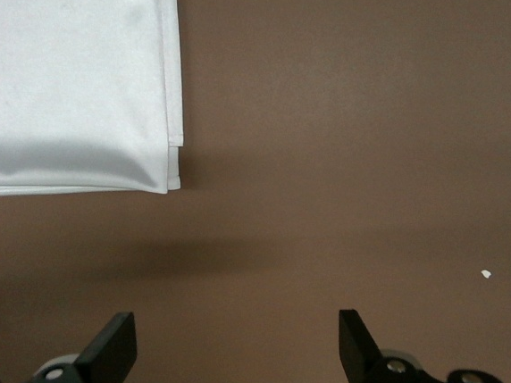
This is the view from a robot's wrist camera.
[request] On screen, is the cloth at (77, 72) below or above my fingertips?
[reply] Above.
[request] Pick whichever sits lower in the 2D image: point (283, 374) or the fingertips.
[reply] Point (283, 374).
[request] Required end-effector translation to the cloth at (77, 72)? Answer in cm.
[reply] 14.0 centimeters to the left, 14.2 centimeters up, 13.9 centimeters forward.
